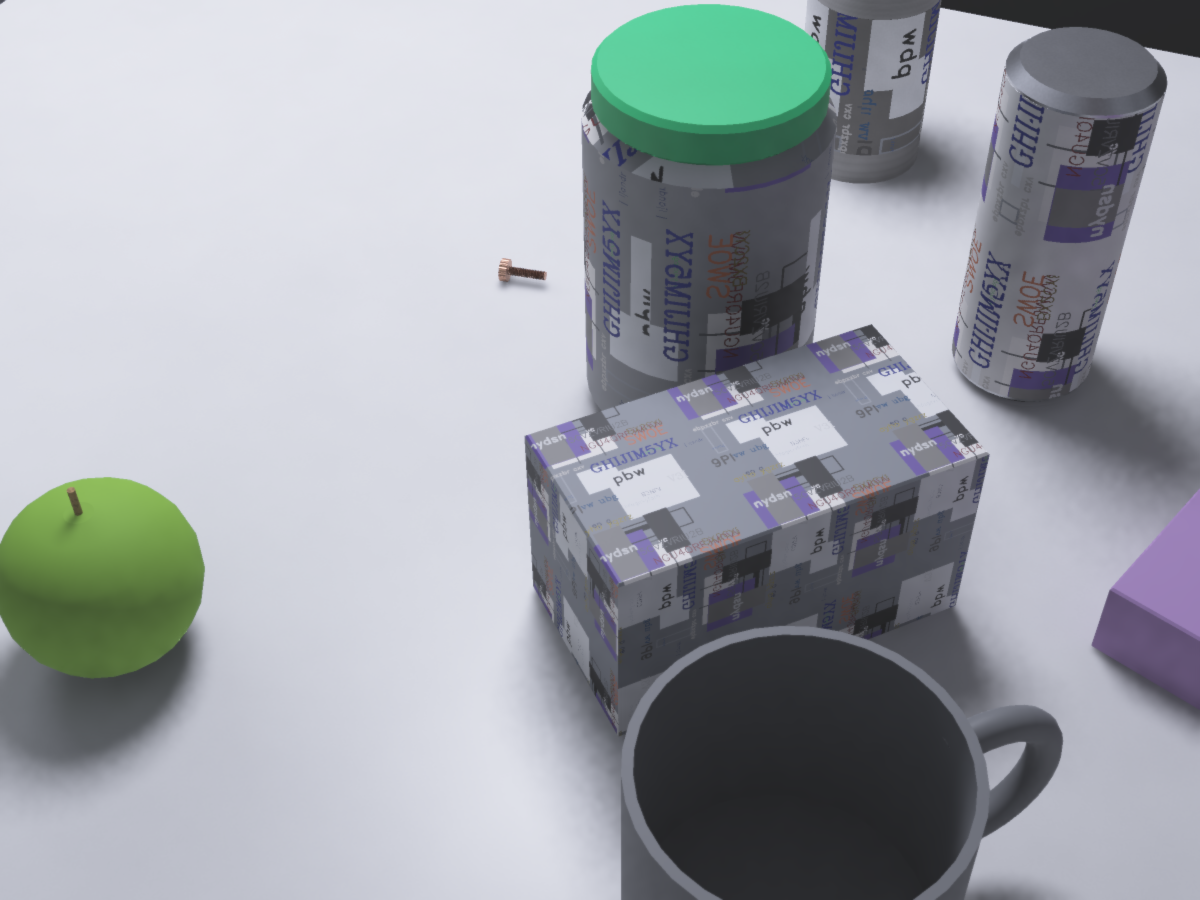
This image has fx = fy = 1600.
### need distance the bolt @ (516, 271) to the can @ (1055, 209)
Approximately 223 millimeters.

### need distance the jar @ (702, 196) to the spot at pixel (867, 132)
Approximately 214 millimeters.

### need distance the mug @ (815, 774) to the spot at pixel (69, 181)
Approximately 448 millimeters.

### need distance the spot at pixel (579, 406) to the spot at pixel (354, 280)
Approximately 123 millimeters.

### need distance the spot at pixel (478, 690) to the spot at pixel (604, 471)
Approximately 88 millimeters.

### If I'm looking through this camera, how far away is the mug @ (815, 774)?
I'd say 474 millimeters.

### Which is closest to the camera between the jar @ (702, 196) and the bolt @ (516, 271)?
The jar is nearer.

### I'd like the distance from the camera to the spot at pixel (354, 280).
About 670 millimeters.

